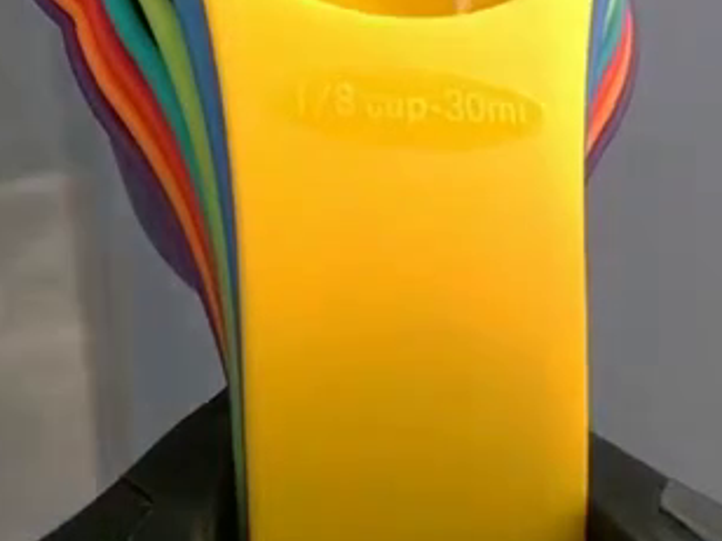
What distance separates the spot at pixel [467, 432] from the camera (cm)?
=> 7 centimeters
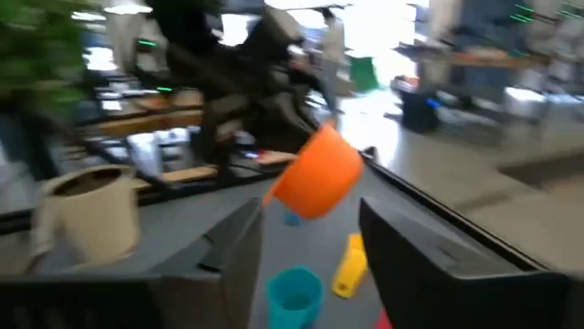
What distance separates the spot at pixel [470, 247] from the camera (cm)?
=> 46 centimeters
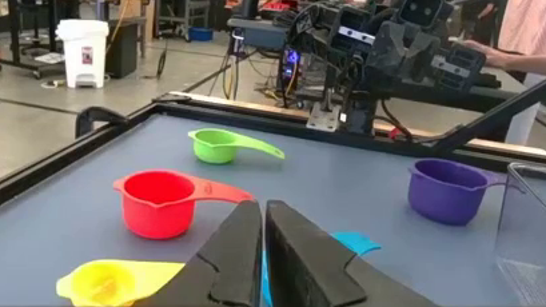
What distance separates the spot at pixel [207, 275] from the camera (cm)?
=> 7 centimeters
